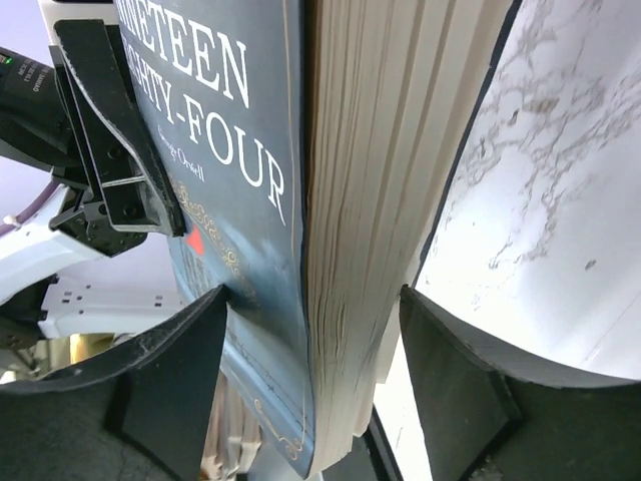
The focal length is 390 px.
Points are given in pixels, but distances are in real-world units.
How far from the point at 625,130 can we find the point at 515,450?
0.197 metres

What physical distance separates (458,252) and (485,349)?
0.225 meters

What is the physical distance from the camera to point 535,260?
233mm

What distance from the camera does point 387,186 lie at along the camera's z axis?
0.317 feet

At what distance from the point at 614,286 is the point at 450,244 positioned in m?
0.129

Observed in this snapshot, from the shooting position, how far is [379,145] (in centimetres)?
8.9

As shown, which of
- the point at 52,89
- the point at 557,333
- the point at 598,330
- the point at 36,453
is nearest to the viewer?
the point at 36,453

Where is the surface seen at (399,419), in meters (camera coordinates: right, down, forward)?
(0.072, 0.158, 0.346)

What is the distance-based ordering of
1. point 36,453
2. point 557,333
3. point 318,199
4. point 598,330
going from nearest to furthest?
point 36,453
point 318,199
point 598,330
point 557,333

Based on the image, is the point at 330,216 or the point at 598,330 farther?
the point at 598,330

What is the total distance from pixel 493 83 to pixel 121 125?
0.253 metres

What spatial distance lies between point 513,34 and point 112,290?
0.493m

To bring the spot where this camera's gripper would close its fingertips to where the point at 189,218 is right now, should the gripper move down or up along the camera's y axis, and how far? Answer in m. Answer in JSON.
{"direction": "up", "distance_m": 0.029}

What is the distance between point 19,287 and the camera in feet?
1.267

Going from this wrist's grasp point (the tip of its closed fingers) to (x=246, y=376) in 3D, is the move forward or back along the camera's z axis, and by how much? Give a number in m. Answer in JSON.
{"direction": "forward", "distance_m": 0.025}

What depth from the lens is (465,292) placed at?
287 mm

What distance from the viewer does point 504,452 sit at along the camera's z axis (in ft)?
0.222

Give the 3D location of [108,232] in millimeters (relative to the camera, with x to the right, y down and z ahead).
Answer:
(-171, -7, 317)

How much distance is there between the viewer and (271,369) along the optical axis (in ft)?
0.483

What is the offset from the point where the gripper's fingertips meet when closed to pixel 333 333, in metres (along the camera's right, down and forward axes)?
(0.006, 0.007, -0.032)

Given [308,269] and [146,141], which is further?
[146,141]

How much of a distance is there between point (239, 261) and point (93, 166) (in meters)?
0.136

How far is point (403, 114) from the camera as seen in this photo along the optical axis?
0.085 meters

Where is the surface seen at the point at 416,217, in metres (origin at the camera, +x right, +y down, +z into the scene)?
(0.027, -0.006, 0.106)

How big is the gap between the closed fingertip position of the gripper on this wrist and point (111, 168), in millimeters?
126

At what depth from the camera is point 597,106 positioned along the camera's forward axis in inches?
8.19

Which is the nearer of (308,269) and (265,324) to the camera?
(308,269)
